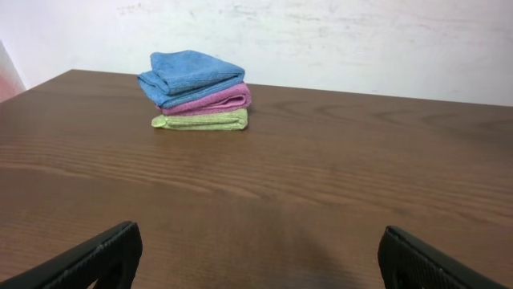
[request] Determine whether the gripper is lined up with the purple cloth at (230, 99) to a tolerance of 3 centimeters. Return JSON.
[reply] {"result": false}
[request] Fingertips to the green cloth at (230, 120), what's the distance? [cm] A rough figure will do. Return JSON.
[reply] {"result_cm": 35}
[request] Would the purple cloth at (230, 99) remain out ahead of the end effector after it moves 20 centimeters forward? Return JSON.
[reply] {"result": true}
